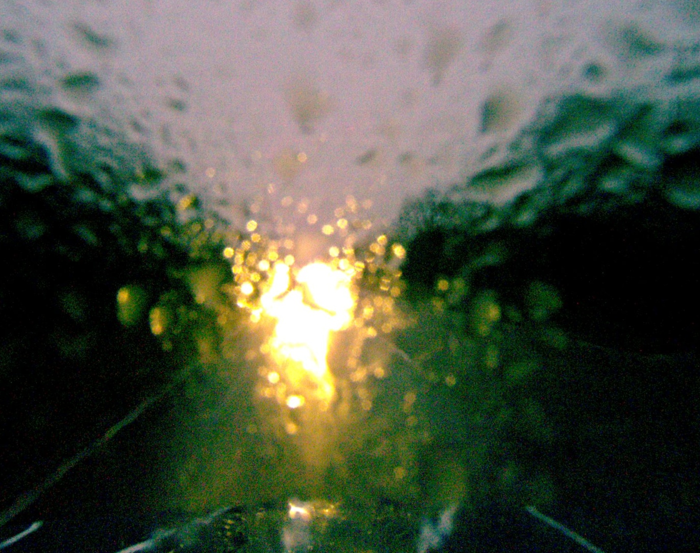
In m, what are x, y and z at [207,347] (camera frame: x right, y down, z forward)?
(-3.61, 1.80, 10.83)

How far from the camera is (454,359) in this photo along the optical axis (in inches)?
342

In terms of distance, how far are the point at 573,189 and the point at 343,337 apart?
14860mm

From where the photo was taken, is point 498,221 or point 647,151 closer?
point 647,151

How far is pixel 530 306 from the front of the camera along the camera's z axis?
19.1 metres

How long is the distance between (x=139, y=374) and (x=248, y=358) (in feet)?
7.08

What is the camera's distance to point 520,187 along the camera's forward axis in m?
21.9

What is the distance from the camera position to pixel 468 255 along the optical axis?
100 ft

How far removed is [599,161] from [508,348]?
463 inches

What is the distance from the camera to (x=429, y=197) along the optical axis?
157ft

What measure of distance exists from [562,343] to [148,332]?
11.6 meters

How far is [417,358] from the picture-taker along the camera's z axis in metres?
8.88

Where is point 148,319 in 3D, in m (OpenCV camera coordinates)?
(-9.14, 1.95, 19.17)

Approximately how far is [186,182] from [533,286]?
32076 mm

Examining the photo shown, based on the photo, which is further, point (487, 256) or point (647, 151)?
point (487, 256)

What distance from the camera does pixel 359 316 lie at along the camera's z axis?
18.1m

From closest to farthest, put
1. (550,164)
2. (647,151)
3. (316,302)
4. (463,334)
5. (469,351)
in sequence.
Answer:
(469,351) → (463,334) → (647,151) → (550,164) → (316,302)

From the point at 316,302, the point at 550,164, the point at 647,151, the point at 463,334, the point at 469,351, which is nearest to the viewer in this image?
the point at 469,351

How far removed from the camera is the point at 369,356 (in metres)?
9.03

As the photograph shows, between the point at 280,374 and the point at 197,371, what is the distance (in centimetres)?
172

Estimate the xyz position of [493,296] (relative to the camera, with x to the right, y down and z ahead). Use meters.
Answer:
(7.13, 1.03, 23.39)

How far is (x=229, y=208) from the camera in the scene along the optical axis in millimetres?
39738

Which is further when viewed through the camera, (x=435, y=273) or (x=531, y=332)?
(x=435, y=273)
